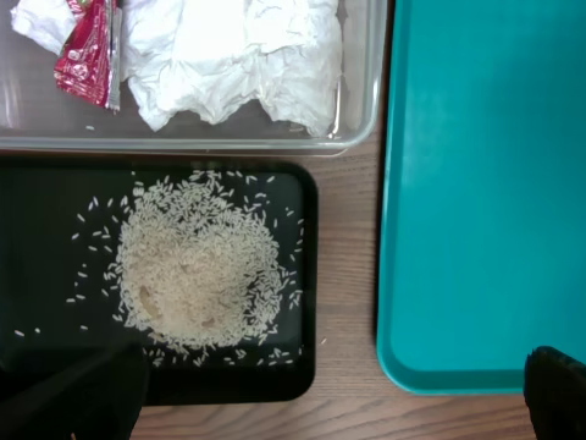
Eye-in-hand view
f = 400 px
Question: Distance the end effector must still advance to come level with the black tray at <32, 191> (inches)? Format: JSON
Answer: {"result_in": 8.3}

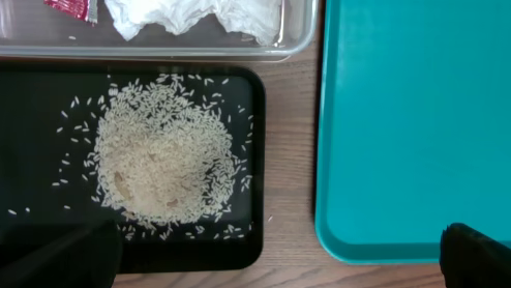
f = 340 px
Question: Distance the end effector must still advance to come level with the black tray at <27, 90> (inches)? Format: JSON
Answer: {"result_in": 8.4}

